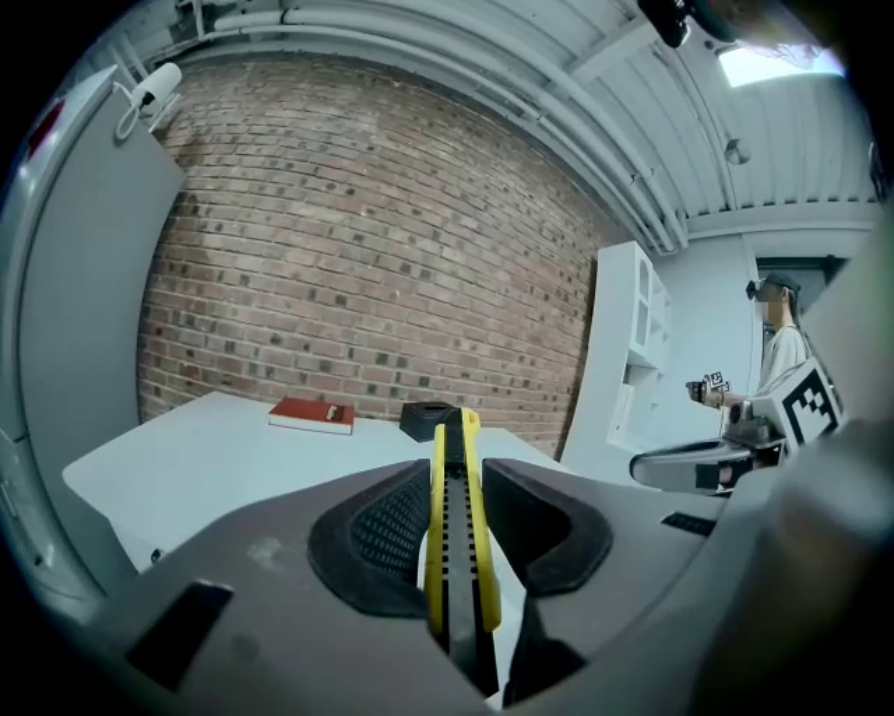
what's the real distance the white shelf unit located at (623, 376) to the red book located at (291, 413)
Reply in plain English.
approx 77 inches
